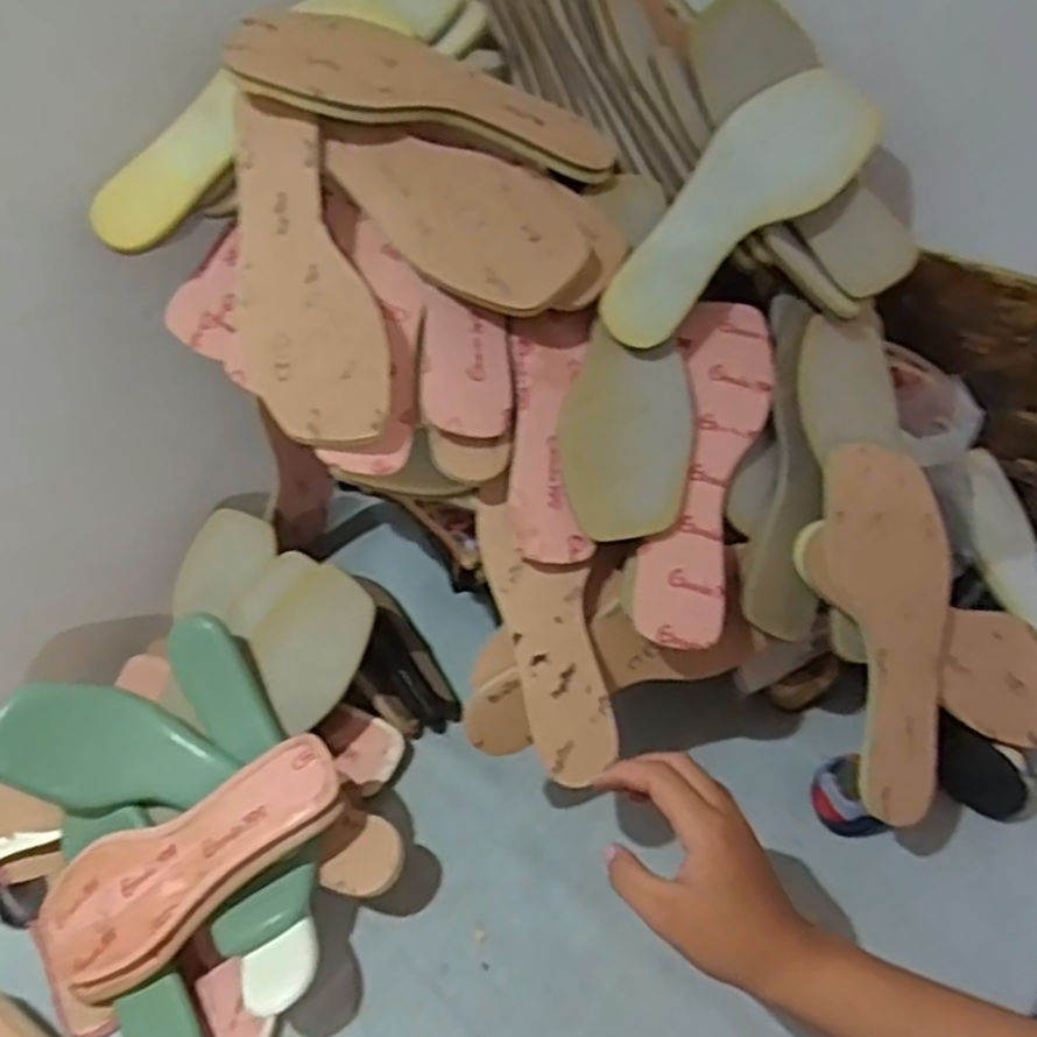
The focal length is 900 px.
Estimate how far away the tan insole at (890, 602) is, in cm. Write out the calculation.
Endpoints: (875, 444), (875, 818)
True span ≈ 24.9 cm
Span in the image = 818 − 444 = 374 px
Distance from the camera = focal length × true span / span in the image = 900 × 24.9 / 374 = 59.9 cm
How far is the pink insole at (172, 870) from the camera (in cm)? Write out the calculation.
Endpoints: (52, 971), (319, 740)
True span ≈ 23.9 cm
Span in the image = √((319 − 52)² + (971 − 740)²) = 353 px
Distance from the camera = focal length × true span / span in the image = 900 × 23.9 / 353 = 60.9 cm
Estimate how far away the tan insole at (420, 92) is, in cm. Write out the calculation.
Endpoints: (224, 50), (617, 152)
True span ≈ 25.7 cm
Span in the image = √((617 − 224)² + (152 − 50)²) = 406 px
Distance from the camera = focal length × true span / span in the image = 900 × 25.7 / 406 = 57.0 cm
